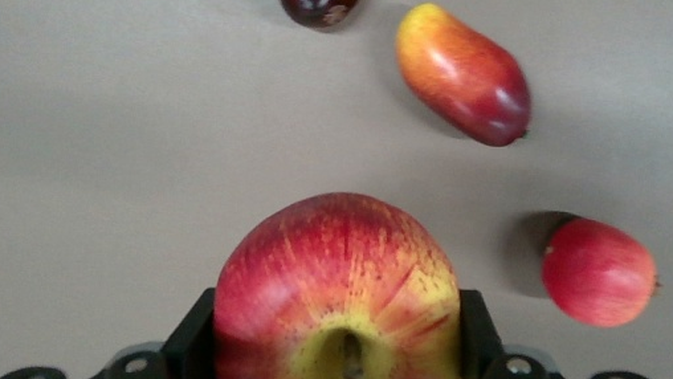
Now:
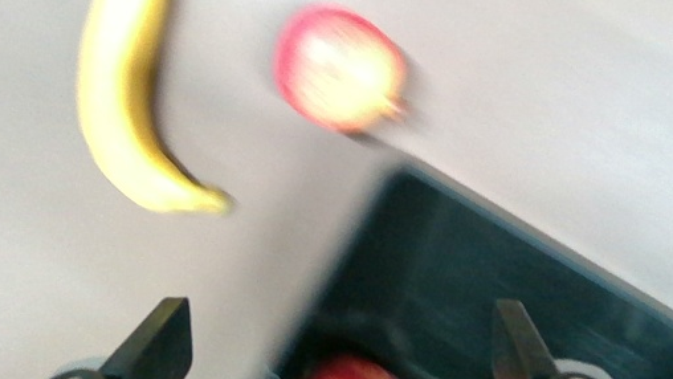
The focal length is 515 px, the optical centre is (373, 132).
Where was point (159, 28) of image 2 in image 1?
hidden
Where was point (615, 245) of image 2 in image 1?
out of view
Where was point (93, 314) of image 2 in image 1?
out of view
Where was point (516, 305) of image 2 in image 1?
on the gripper
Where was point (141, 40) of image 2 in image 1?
hidden
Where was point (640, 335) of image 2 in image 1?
out of view
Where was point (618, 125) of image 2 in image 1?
out of view
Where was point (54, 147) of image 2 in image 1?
out of view
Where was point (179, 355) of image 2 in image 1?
on the gripper
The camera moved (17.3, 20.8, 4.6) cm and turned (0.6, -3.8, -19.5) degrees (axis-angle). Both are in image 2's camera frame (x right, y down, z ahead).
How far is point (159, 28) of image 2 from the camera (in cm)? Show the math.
Match in image 1: hidden, so can't triangulate
Depth ~ 38.2 cm
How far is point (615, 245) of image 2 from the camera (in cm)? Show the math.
Match in image 1: out of view, so can't triangulate
Depth ~ 36.6 cm
